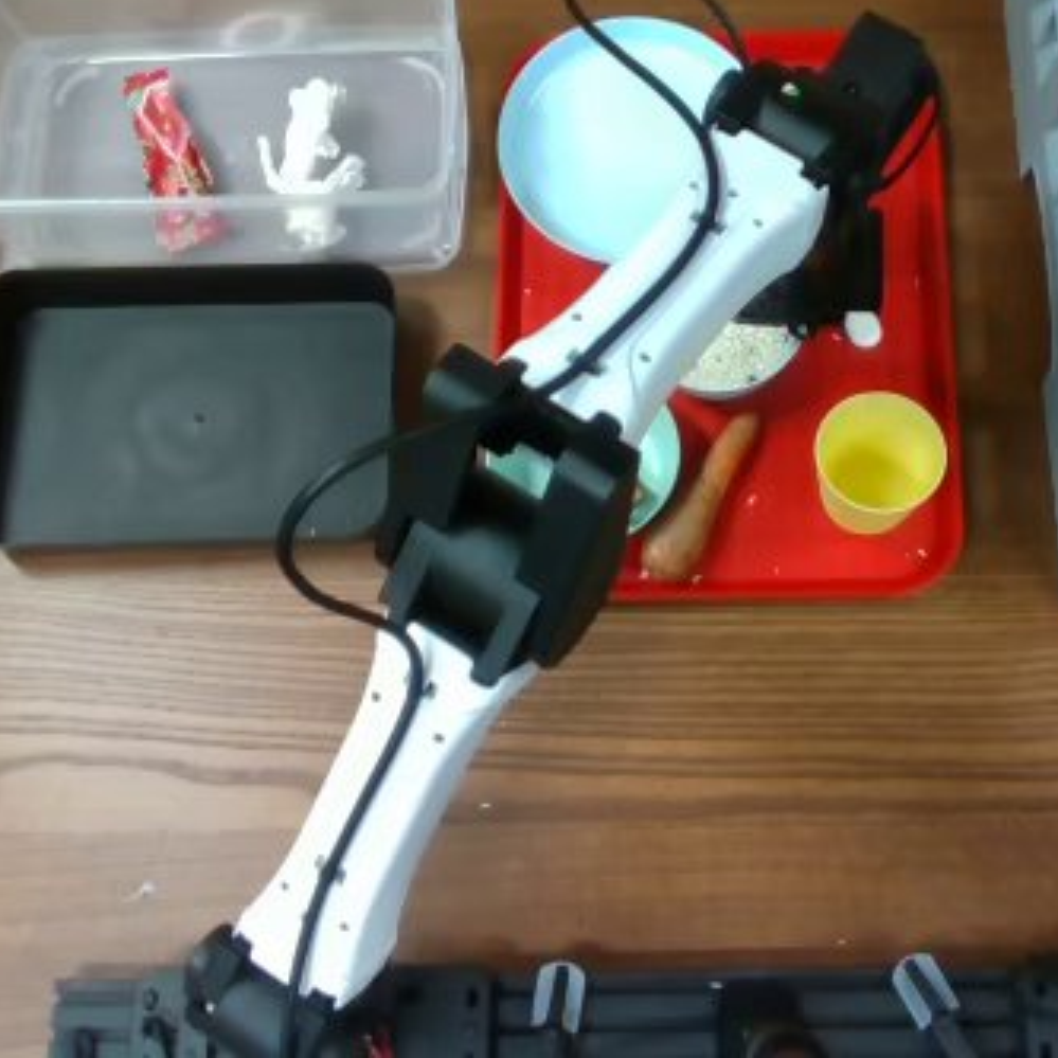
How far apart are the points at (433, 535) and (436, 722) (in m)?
0.085
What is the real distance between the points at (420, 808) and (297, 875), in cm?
7.0
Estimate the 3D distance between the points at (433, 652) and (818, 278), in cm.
32.1
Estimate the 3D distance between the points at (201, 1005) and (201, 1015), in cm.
0.5
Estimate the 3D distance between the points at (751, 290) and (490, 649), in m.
0.200
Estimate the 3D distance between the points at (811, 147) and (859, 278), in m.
0.196
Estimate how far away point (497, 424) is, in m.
0.612
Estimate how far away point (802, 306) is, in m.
0.847
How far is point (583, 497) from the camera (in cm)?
55.9
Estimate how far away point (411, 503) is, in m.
0.599
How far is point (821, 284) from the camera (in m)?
0.821
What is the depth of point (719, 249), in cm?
62.6
